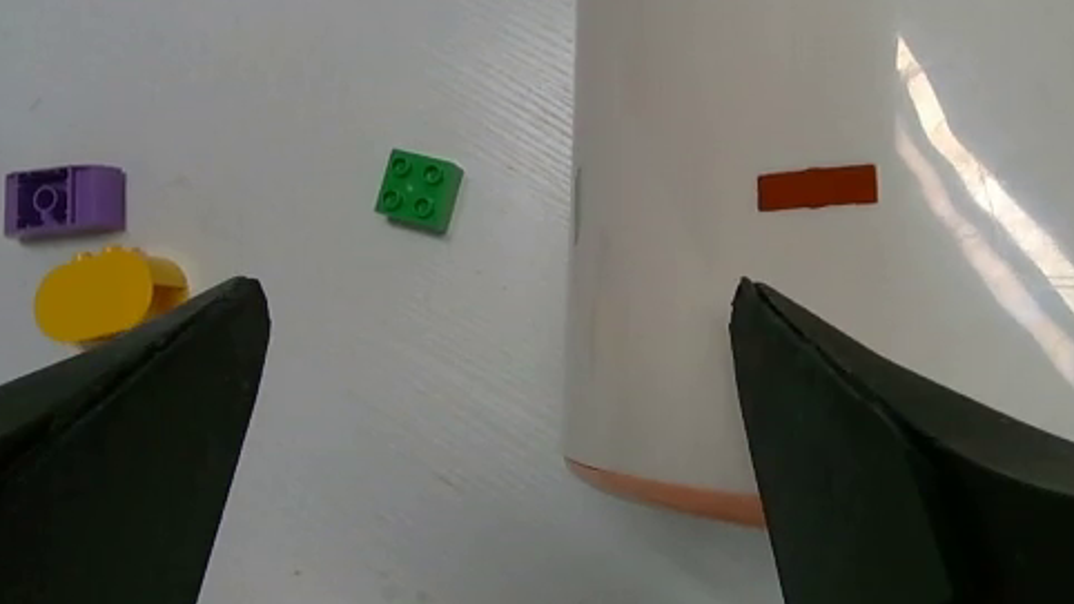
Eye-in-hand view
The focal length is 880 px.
Question: Estimate the green brick at 424,183's real width, not how big it looks in the image.
A. 3.5 cm
B. 7.2 cm
C. 1.7 cm
Answer: A. 3.5 cm

Question: For this image, determine the depth of the green brick at 424,183.
A. 74.8 cm
B. 137.1 cm
C. 40.8 cm
Answer: C. 40.8 cm

